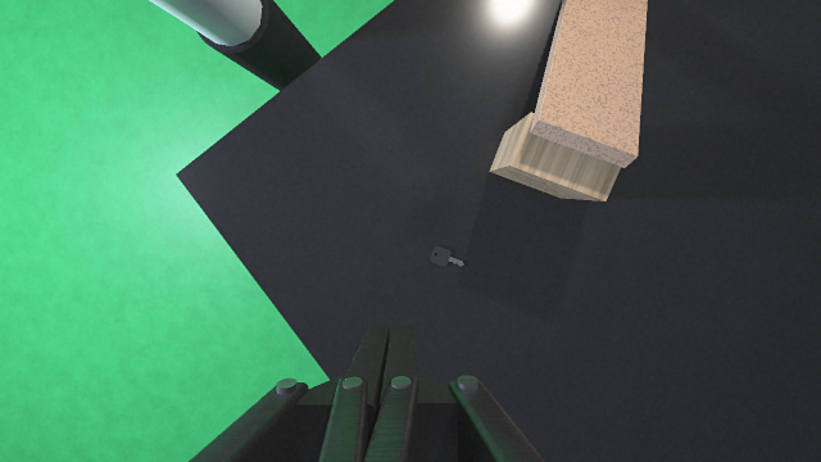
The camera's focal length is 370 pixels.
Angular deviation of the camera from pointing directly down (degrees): 7
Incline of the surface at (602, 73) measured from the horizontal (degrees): 34
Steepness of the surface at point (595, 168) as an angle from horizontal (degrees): 0
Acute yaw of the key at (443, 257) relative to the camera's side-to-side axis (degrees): 20
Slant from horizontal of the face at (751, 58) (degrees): 0
